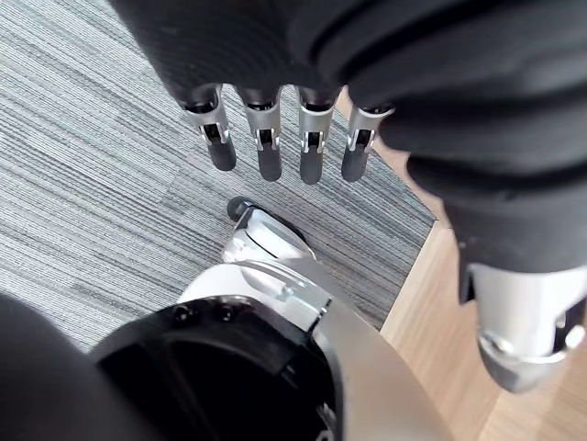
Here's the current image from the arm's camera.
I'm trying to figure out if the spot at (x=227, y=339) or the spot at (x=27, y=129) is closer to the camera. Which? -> The spot at (x=227, y=339)
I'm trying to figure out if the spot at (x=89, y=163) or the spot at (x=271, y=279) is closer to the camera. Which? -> The spot at (x=271, y=279)
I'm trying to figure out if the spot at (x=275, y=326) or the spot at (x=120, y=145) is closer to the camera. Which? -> The spot at (x=275, y=326)
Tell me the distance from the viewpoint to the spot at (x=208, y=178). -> Approx. 57.2 cm
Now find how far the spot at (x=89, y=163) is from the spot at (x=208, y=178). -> Approx. 21.1 cm
